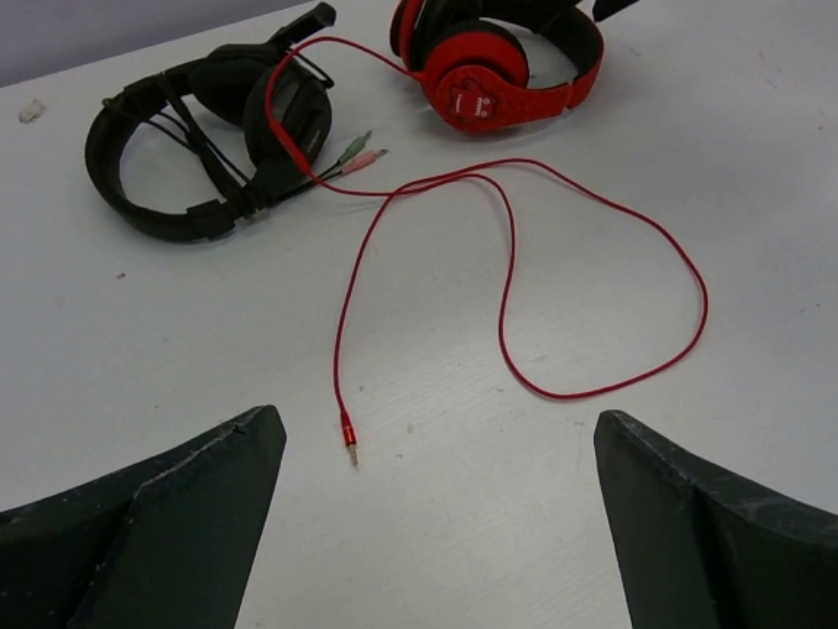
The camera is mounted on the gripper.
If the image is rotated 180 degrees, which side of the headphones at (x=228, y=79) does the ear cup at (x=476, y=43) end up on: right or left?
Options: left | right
left
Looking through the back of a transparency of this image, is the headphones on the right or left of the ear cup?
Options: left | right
right
